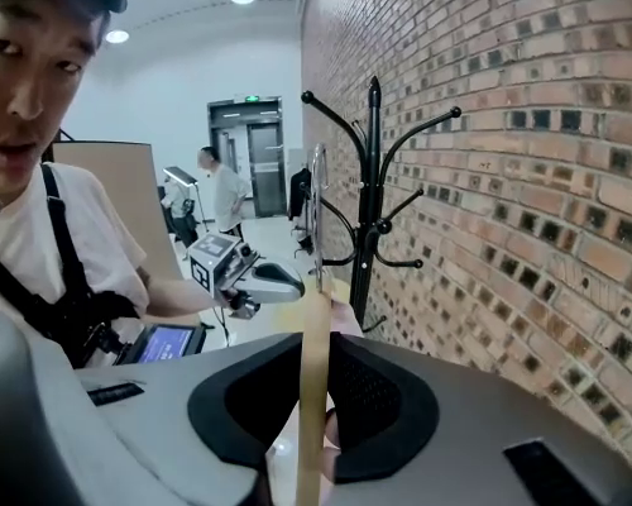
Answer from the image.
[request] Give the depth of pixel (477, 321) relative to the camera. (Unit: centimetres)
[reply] 51.3cm from the camera.
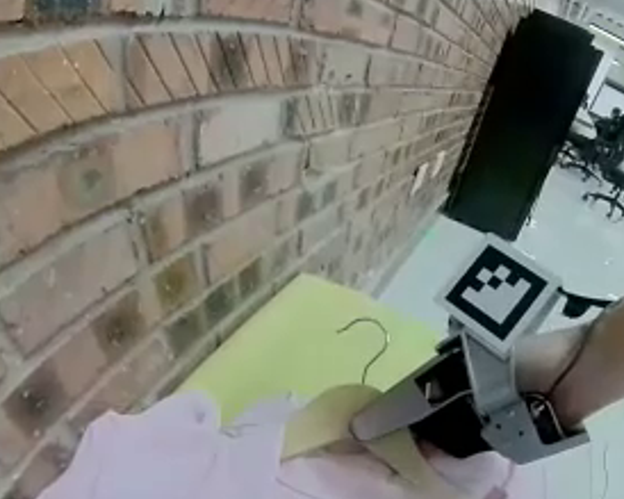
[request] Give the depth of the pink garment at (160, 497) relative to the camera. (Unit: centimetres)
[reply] 23.9cm from the camera.
